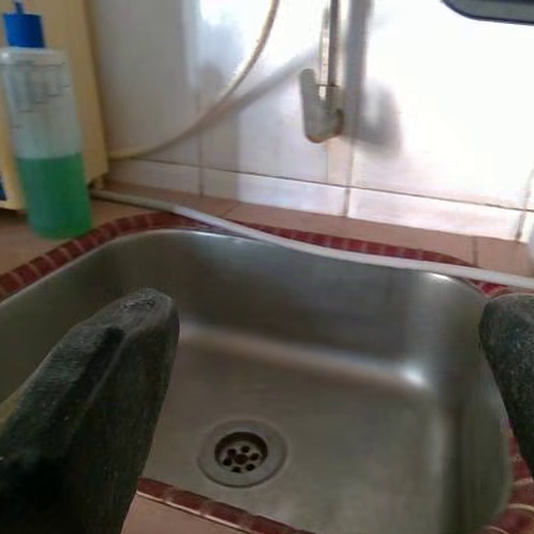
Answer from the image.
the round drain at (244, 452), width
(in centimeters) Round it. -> Around 8 cm.
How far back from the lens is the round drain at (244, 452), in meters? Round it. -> Around 0.45 m.
